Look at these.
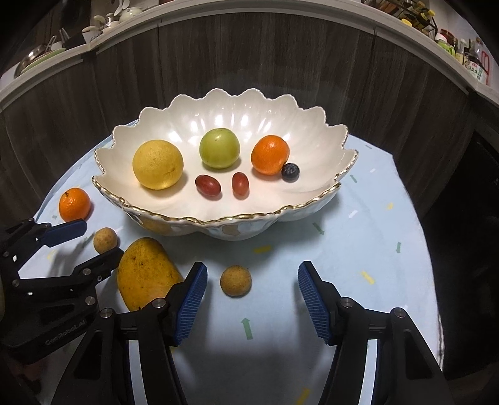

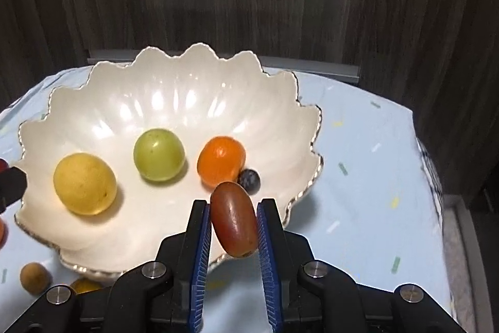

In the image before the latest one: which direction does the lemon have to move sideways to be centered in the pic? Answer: right
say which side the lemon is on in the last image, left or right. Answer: left
